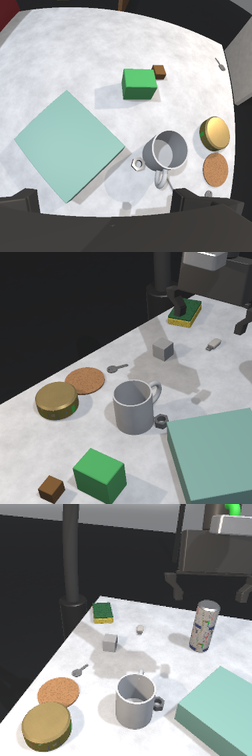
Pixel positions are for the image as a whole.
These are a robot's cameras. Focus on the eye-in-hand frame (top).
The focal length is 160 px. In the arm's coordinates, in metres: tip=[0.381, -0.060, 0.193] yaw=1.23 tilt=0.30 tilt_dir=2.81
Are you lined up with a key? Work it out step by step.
Key: pixel (209, 194)
Where the gripper would land: (105, 187)
Offset right in the picture: about 0.252 m
Offset up in the picture: about -0.033 m
Picture right, in the arm's axes = (cos(yaw), sin(yaw)) = (cos(1.23), sin(1.23)) = (0.334, 0.942)
Picture up, in the arm's axes = (-sin(yaw), cos(yaw)) = (-0.942, 0.334)
Move = offset right * picture right + offset up * picture up = 0.252 * (0.334, 0.942) + (-0.033) * (-0.942, 0.334) = (0.115, 0.226) m
Goal = tip + move = (0.381, -0.060) + (0.115, 0.226) = (0.496, 0.166) m
Distance to move = sqrt(0.115^2 + 0.226^2) = 0.254 m
Lined up (within 0.02 m)? 0.254 >= 0.02, so no
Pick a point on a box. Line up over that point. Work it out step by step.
Box: pixel (68, 146)
Where the gripper would land: (105, 187)
Offset right in the picture: about -0.070 m
Offset up in the picture: about 0.077 m
Picture right, in the arm's axes = (cos(yaw), sin(yaw)) = (cos(1.23), sin(1.23)) = (0.334, 0.942)
Picture up, in the arm's axes = (-sin(yaw), cos(yaw)) = (-0.942, 0.334)
Move = offset right * picture right + offset up * picture up = -0.070 * (0.334, 0.942) + 0.077 * (-0.942, 0.334) = (-0.096, -0.040) m
Goal = tip + move = (0.381, -0.060) + (-0.096, -0.040) = (0.285, -0.100) m
Distance to move = sqrt((-0.096)^2 + (-0.040)^2) = 0.104 m
Lined up to begin with (within 0.02 m)? 0.104 >= 0.02, so no
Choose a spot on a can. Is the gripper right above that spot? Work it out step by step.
Can: pixel (214, 134)
Where the gripper would land: (105, 187)
Offset right in the picture: about 0.260 m
Offset up in the picture: about 0.109 m
Picture right, in the arm's axes = (cos(yaw), sin(yaw)) = (cos(1.23), sin(1.23)) = (0.334, 0.942)
Picture up, in the arm's axes = (-sin(yaw), cos(yaw)) = (-0.942, 0.334)
Move = offset right * picture right + offset up * picture up = 0.260 * (0.334, 0.942) + 0.109 * (-0.942, 0.334) = (-0.016, 0.281) m
Goal = tip + move = (0.381, -0.060) + (-0.016, 0.281) = (0.365, 0.221) m
Distance to move = sqrt((-0.016)^2 + 0.281^2) = 0.281 m
Lined up (within 0.02 m)? 0.281 >= 0.02, so no
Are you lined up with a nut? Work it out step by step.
Nut: pixel (140, 160)
Where the gripper would land: (105, 187)
Offset right in the picture: about 0.074 m
Offset up in the picture: about 0.054 m
Picture right, in the arm's axes = (cos(yaw), sin(yaw)) = (cos(1.23), sin(1.23)) = (0.334, 0.942)
Picture up, in the arm's axes = (-sin(yaw), cos(yaw)) = (-0.942, 0.334)
Move = offset right * picture right + offset up * picture up = 0.074 * (0.334, 0.942) + 0.054 * (-0.942, 0.334) = (-0.026, 0.088) m
Goal = tip + move = (0.381, -0.060) + (-0.026, 0.088) = (0.355, 0.028) m
Distance to move = sqrt((-0.026)^2 + 0.088^2) = 0.092 m
Lined up (within 0.02 m)? 0.092 >= 0.02, so no
